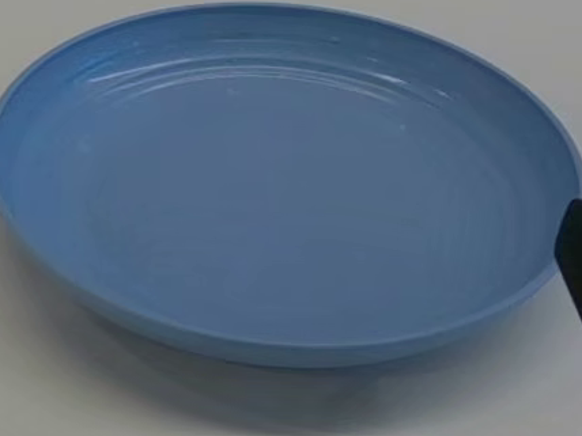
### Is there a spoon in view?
No, there is no spoon in view.

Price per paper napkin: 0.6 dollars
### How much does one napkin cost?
0.6 dollars

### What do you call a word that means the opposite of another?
An antonym

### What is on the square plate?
The plate is round rather than square, and there is nothing on it.

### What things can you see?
I can see a blue plate on a pale surface and part of a black object at the right edge.

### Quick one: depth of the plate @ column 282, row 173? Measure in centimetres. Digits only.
32.7

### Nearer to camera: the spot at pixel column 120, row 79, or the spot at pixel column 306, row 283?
spot at pixel column 306, row 283

